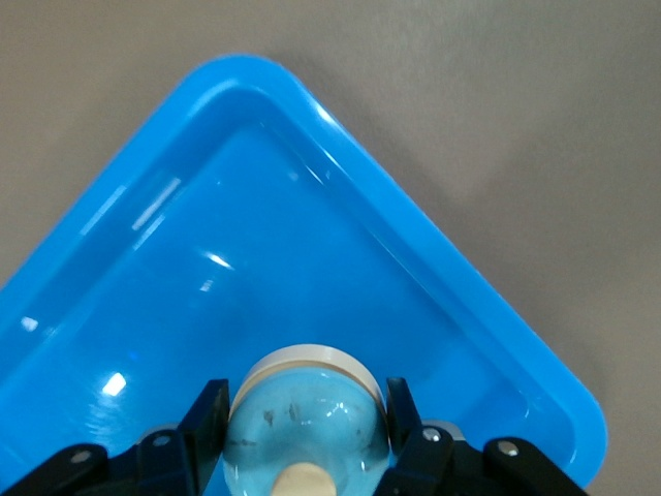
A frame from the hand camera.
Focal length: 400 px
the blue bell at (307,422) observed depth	12.4 cm.
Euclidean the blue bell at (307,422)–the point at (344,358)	3.0 cm.
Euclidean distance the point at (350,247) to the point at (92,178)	14.5 cm.
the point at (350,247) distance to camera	20.7 cm.
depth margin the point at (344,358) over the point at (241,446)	2.3 cm.
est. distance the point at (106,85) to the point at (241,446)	19.2 cm.
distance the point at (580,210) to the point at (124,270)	24.3 cm.
